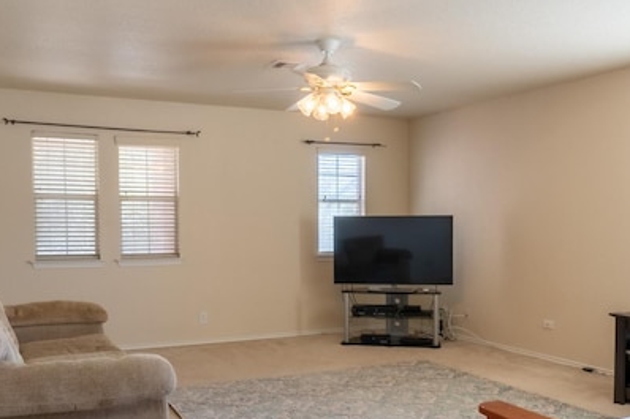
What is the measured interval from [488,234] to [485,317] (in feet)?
2.75

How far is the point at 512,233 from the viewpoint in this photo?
19.6 ft

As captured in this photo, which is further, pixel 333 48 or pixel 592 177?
pixel 592 177

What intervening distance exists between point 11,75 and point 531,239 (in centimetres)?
466

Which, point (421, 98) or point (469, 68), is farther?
point (421, 98)

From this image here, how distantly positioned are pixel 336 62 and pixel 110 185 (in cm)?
269

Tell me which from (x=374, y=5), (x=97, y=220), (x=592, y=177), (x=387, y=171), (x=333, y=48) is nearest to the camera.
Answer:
(x=374, y=5)

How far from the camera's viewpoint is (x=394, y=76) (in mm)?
5341

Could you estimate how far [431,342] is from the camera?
627 cm

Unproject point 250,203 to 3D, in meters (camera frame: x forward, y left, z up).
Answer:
(6.76, 0.67, 0.06)

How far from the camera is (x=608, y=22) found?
3868 mm

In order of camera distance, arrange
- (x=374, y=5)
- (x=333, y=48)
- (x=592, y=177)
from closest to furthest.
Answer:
(x=374, y=5), (x=333, y=48), (x=592, y=177)

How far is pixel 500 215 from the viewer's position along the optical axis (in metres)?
6.11

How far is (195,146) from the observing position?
6544 millimetres

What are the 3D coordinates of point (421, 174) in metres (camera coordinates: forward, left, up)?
(7.33, -1.24, 0.40)

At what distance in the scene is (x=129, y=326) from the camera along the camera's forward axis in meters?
6.22

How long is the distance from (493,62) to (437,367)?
251cm

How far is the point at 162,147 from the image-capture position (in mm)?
6440

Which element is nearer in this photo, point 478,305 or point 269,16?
point 269,16

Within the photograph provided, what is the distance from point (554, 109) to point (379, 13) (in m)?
2.50

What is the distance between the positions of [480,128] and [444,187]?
83 cm

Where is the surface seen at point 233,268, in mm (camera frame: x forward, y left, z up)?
(6668, 851, -622)

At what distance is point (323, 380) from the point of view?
190 inches
